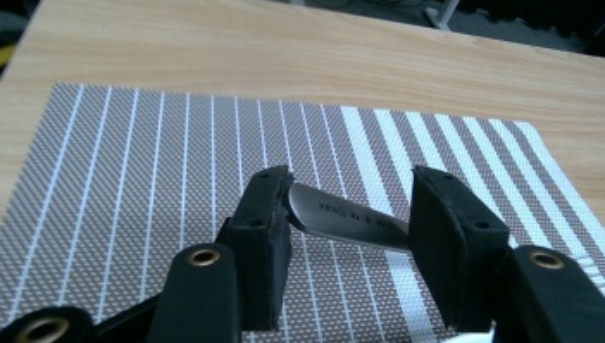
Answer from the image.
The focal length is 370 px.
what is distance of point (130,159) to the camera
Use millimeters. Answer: The depth is 171 mm.
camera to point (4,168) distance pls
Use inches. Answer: I'd estimate 6.1 in.
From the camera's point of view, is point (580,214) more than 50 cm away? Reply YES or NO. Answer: NO
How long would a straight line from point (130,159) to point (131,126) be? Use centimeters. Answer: Best guess: 2.1 cm.
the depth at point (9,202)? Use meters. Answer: The camera is 0.146 m from point (9,202).
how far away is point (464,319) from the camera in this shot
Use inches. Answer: The camera is 3.0 in from point (464,319).
